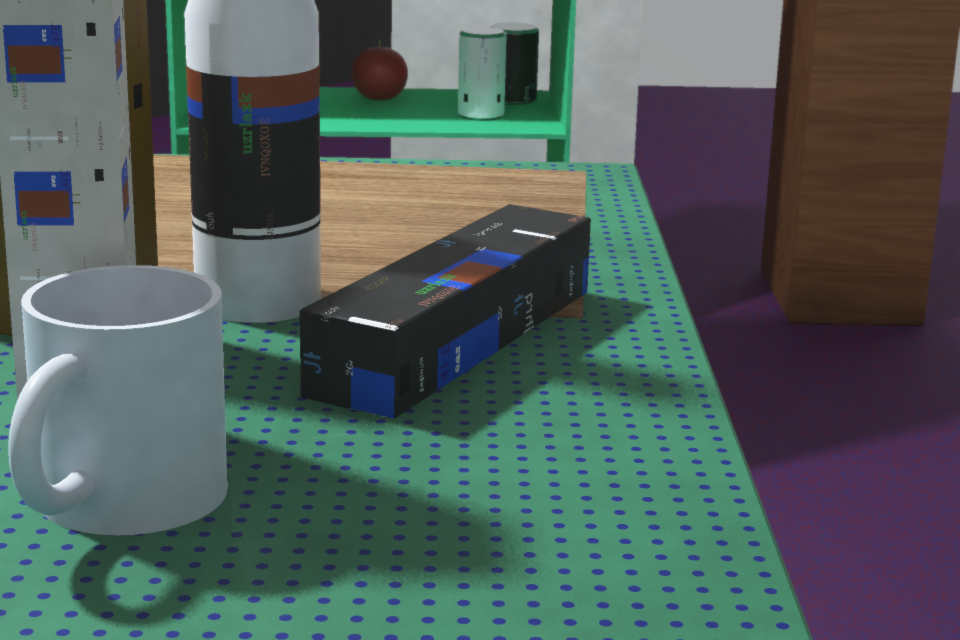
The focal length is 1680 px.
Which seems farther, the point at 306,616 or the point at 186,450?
the point at 186,450

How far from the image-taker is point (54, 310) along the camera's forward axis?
600 millimetres

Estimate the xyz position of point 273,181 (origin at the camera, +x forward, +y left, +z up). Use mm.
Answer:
(758, 93, 62)

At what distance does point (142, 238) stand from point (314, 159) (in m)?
0.087

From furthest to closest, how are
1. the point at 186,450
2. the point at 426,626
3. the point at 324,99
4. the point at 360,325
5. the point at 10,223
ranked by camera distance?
1. the point at 324,99
2. the point at 360,325
3. the point at 10,223
4. the point at 186,450
5. the point at 426,626

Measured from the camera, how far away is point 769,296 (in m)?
3.479

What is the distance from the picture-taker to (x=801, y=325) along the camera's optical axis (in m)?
3.317

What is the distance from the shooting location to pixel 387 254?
881mm

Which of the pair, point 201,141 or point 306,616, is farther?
point 201,141

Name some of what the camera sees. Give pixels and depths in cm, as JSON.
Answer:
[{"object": "mug", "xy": [121, 400], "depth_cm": 56.1}]

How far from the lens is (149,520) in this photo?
578 mm

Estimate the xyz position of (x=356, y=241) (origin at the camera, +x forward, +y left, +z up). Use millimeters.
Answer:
(902, 66, 42)

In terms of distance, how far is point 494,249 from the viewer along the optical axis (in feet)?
2.503

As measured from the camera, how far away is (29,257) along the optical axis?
2.041 ft

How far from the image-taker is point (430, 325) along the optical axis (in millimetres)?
688

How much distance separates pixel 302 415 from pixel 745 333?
265.3 centimetres

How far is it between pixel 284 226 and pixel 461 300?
4.18 inches

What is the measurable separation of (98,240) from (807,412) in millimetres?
2392
